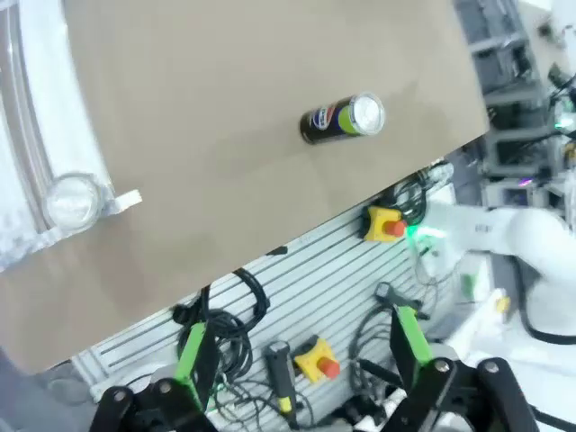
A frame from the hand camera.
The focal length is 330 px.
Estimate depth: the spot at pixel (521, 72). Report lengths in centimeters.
Approx. 264.7 cm
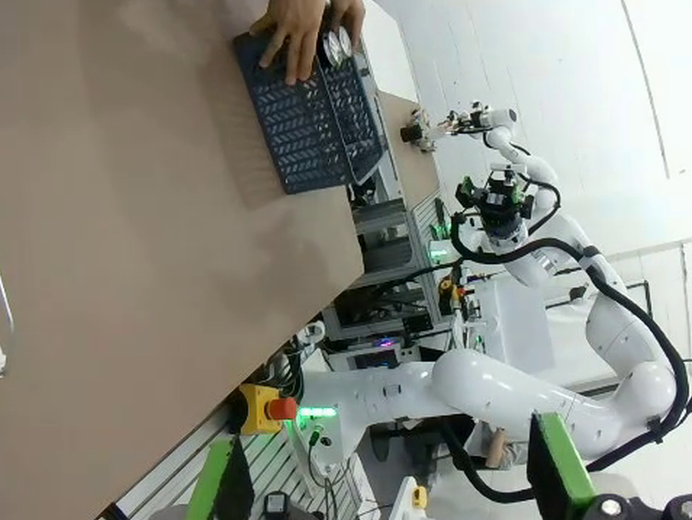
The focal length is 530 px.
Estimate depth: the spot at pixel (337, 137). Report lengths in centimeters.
Approx. 79.1 cm
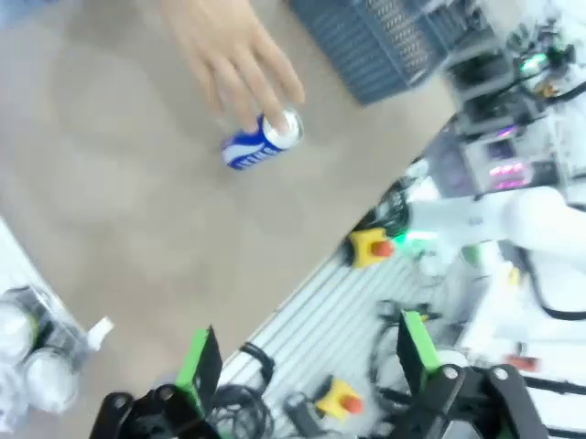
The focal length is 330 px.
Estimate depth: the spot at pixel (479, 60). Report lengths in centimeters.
Approx. 207.8 cm
